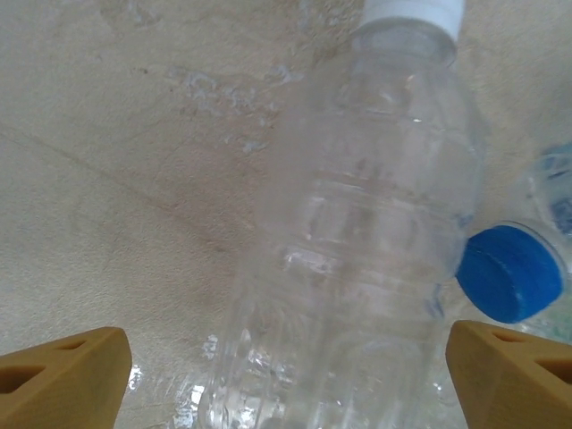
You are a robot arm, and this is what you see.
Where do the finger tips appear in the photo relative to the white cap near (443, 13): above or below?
below
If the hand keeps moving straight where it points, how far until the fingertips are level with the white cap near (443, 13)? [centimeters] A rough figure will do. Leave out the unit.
5
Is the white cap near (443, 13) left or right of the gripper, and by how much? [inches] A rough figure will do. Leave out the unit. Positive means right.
+2
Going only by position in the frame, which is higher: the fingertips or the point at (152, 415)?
the fingertips
